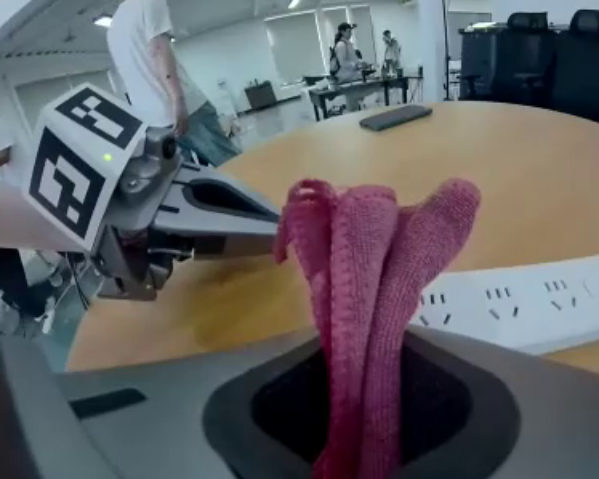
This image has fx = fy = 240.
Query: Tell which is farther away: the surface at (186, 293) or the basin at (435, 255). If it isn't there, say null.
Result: null
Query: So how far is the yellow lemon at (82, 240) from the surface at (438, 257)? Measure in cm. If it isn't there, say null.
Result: null
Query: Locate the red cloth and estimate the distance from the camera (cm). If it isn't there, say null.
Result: (369, 261), 8.0 centimeters
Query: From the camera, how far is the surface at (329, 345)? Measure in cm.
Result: about 8.5 centimeters
